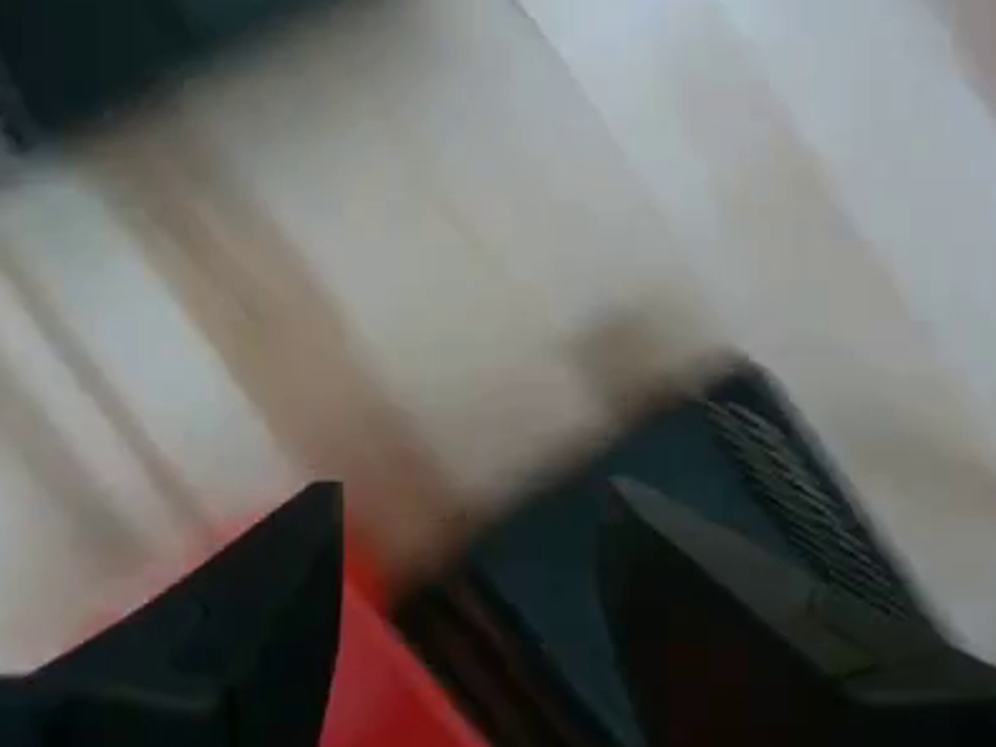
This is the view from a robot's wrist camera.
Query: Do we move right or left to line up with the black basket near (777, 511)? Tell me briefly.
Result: Going by the photo, right.
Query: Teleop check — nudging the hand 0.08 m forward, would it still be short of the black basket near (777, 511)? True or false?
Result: true
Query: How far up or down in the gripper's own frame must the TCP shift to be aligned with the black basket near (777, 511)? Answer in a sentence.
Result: Move 0.072 m down.
